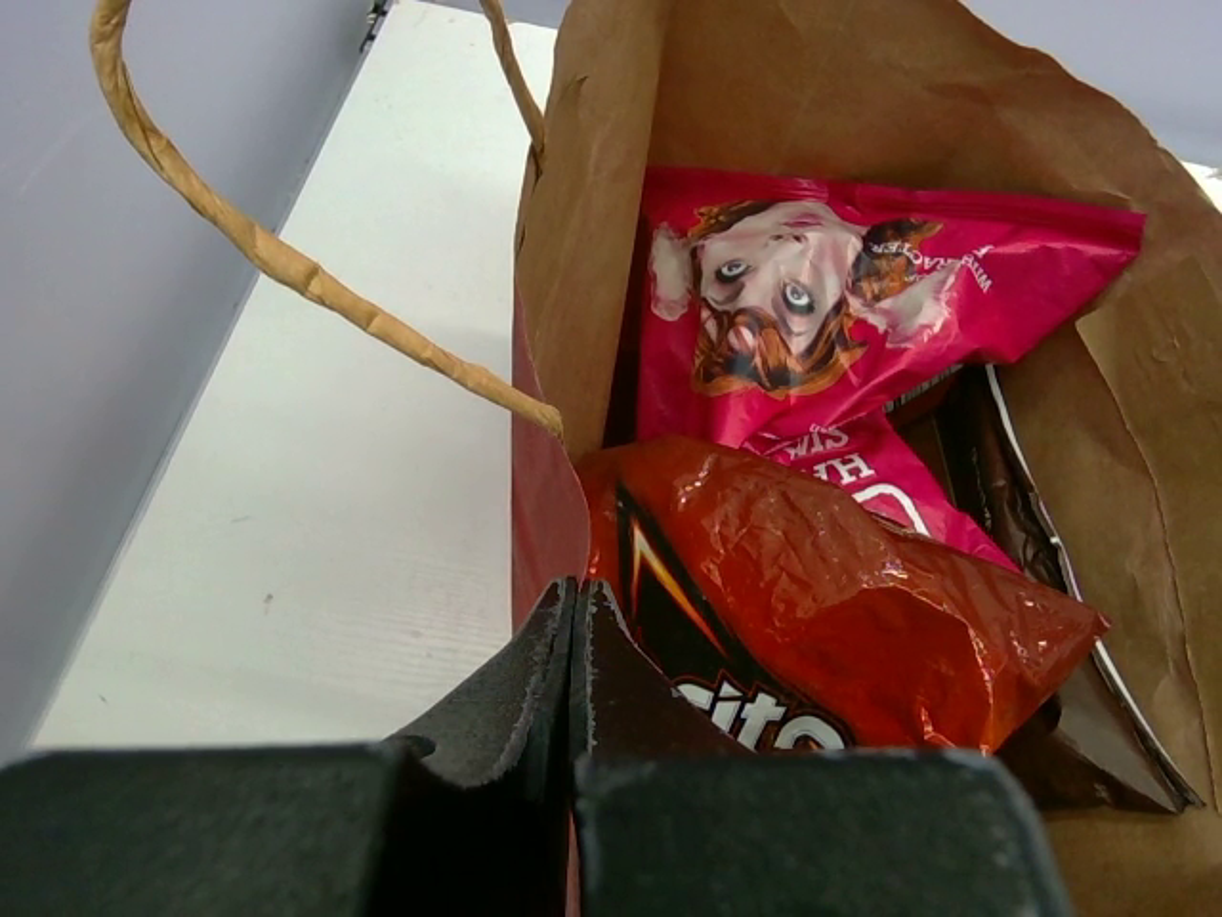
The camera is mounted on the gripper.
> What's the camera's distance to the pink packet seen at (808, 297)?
Depth: 24.9 centimeters.
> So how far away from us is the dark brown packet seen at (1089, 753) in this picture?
Roughly 21.7 centimeters.
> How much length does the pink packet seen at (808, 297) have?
Maybe 13.5 centimeters.
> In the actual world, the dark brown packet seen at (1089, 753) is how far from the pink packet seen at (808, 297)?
I'd say 16.3 centimeters.
